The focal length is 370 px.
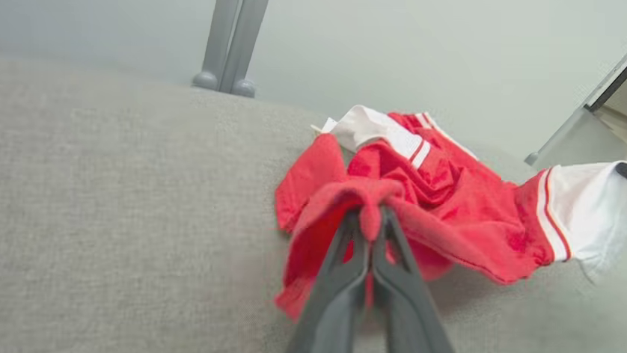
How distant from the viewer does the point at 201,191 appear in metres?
0.295

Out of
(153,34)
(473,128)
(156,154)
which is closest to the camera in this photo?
(156,154)

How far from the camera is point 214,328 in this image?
0.214 metres

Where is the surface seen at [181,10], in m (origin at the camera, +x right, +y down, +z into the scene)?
(-0.203, -0.258, 0.611)

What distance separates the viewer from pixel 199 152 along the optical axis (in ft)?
1.091

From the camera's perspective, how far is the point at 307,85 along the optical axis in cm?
75.9

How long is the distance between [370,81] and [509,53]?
0.359 m

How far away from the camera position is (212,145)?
34.6 centimetres

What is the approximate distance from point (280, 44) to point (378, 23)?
0.627 feet

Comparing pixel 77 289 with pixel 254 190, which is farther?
pixel 254 190

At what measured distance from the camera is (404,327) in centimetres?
6.5

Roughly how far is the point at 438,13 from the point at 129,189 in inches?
26.80

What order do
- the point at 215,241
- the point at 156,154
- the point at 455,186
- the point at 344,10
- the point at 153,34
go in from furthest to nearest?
the point at 344,10, the point at 153,34, the point at 455,186, the point at 156,154, the point at 215,241

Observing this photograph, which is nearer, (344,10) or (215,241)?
(215,241)

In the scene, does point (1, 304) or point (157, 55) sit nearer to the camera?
point (1, 304)

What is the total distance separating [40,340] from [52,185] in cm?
10.6

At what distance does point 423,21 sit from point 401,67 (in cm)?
10.1

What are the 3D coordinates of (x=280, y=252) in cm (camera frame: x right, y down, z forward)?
(-2.4, 5.7, 27.5)

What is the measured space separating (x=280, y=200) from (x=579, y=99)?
113.8cm

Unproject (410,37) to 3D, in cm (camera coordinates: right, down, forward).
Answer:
(19.9, -28.4, 74.7)

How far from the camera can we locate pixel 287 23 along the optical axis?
0.668 m

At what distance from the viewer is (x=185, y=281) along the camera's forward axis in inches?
9.06

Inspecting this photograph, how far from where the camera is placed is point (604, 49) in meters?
0.922
